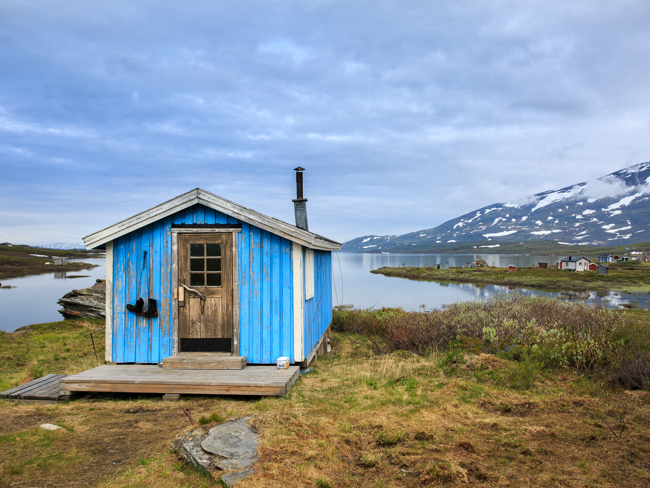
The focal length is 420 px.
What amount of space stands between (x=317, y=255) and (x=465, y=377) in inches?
164

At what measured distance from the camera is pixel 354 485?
12.9ft

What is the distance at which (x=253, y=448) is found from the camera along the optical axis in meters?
4.47

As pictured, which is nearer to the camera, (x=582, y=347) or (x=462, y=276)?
(x=582, y=347)

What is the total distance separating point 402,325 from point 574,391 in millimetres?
5071

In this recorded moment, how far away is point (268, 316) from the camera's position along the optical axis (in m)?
7.85

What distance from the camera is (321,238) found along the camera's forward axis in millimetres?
8914

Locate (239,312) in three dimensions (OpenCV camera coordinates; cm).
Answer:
(-159, 127, 788)

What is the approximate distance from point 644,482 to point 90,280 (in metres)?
51.1

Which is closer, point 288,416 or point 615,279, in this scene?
point 288,416

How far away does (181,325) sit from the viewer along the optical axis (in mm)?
8012

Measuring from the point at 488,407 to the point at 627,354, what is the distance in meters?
2.97

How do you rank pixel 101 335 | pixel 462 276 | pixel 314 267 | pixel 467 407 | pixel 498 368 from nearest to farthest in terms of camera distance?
pixel 467 407 → pixel 498 368 → pixel 314 267 → pixel 101 335 → pixel 462 276

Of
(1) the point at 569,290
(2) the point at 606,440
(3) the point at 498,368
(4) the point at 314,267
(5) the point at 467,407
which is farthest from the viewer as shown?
(1) the point at 569,290

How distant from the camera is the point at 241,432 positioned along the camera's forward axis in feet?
15.7

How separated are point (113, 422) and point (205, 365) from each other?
195cm

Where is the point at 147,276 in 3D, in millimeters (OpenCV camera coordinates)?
(-3338, 625, 8038)

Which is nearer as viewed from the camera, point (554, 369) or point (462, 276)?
point (554, 369)

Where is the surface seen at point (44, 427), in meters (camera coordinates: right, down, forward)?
(-3.60, 2.35, 5.50)

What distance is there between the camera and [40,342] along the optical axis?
40.3ft

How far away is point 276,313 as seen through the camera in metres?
7.84

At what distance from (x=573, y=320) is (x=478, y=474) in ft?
20.8

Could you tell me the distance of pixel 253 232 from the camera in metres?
7.93
